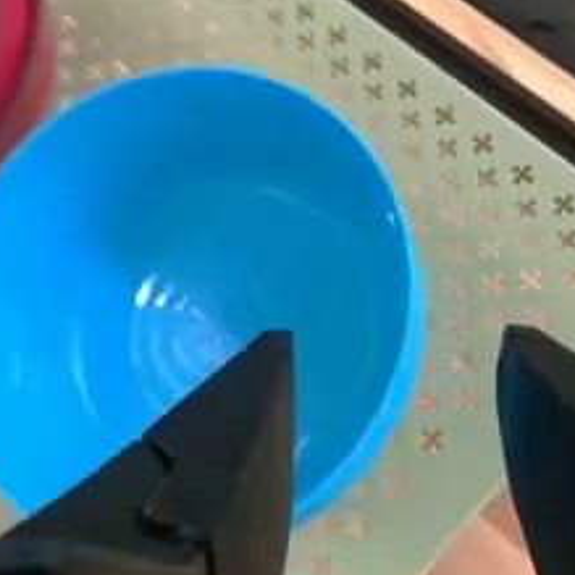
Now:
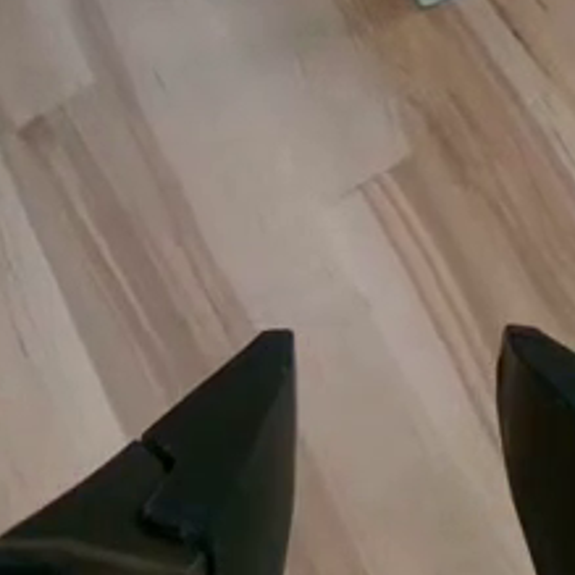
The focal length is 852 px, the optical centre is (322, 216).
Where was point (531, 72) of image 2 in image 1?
out of view
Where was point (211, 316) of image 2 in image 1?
out of view
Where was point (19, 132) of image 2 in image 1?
out of view
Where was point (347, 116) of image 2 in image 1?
out of view
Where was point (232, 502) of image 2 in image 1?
on the gripper
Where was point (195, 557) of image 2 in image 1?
on the gripper
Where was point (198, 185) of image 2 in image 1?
out of view
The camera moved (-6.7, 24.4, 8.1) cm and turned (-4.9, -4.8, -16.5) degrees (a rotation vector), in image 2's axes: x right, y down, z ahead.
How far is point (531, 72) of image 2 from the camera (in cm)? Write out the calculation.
Match in image 1: out of view, so can't triangulate
Estimated depth ≈ 28.1 cm
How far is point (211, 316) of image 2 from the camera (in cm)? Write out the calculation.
Match in image 1: out of view, so can't triangulate
Estimated depth ≈ 27.9 cm
